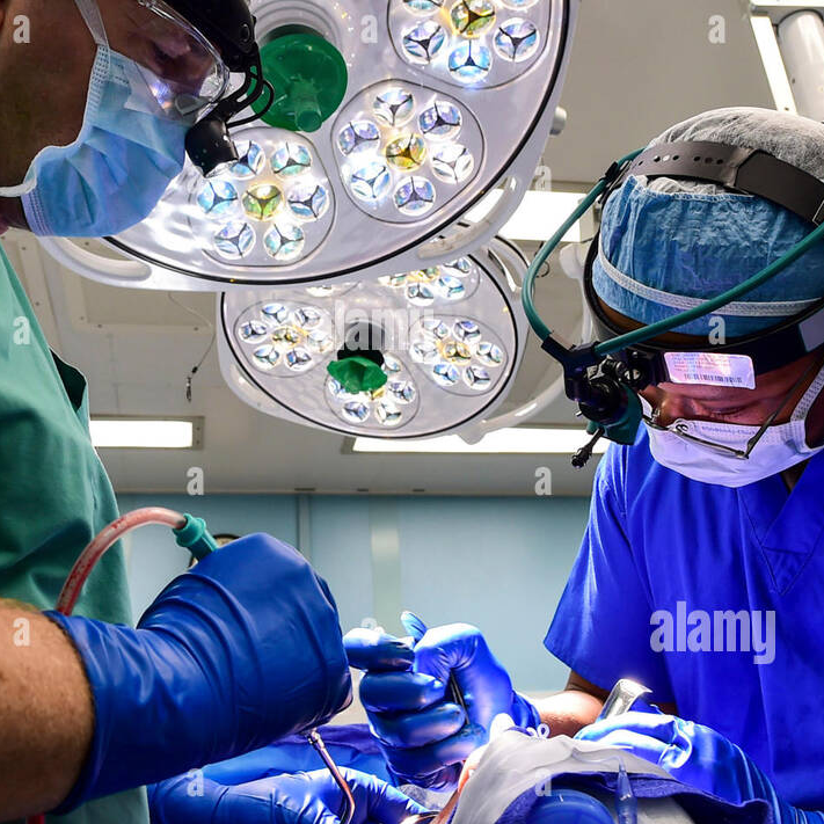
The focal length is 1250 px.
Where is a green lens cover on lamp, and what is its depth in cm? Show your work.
Location: (301, 79)
Edges: (297, 27), (306, 131)
Size in pixels = √((306 - 297)² + (131 - 27)²) = 104 px
Physical size ≈ 7.6 cm
Distance from the camera = focal length × physical size / size in pixels = 1250 × 7.6 / 104 = 91.3 cm
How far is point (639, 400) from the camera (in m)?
0.87
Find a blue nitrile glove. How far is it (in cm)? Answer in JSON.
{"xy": [721, 768], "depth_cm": 68.3}
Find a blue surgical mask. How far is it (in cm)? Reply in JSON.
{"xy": [103, 143], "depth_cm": 68.4}
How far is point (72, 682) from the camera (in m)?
0.47
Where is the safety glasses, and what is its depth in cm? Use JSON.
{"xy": [159, 44], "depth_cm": 69.7}
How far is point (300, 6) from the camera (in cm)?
87.5
